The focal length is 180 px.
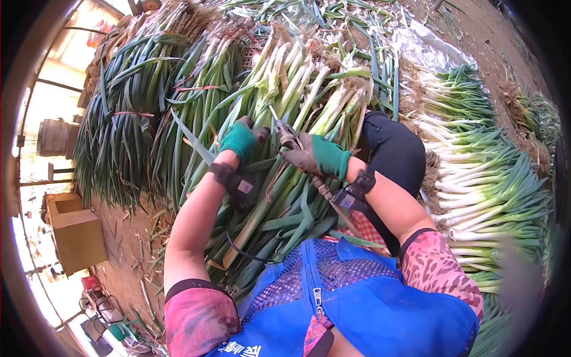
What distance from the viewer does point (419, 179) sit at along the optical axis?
14.33 inches

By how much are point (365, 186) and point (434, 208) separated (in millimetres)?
432

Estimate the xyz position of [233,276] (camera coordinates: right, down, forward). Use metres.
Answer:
(-0.119, 0.198, 0.342)

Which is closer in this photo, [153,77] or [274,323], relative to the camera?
[274,323]

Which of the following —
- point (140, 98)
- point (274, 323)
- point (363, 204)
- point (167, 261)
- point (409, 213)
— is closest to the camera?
point (274, 323)

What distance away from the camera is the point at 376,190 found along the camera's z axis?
1.006 ft

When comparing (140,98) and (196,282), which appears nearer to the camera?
(196,282)

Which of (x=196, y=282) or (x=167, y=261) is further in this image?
(x=167, y=261)

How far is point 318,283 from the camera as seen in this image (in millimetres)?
217

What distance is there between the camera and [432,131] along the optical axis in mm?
585

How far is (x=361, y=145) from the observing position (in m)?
0.60

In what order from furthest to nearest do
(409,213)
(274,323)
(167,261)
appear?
1. (409,213)
2. (167,261)
3. (274,323)

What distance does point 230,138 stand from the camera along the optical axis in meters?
0.35

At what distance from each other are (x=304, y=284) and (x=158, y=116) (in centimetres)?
69.4

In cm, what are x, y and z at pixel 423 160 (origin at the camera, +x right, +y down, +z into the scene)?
(32.7, -5.7, 35.8)

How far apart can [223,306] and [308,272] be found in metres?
0.13

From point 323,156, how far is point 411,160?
209 mm

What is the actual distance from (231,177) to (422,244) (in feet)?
1.16

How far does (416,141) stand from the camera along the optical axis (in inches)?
13.91

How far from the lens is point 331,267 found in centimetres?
25.0

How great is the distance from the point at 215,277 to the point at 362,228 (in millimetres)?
363

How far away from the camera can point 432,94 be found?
643 millimetres

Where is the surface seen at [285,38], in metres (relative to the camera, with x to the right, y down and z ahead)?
(-0.014, -0.561, 0.545)
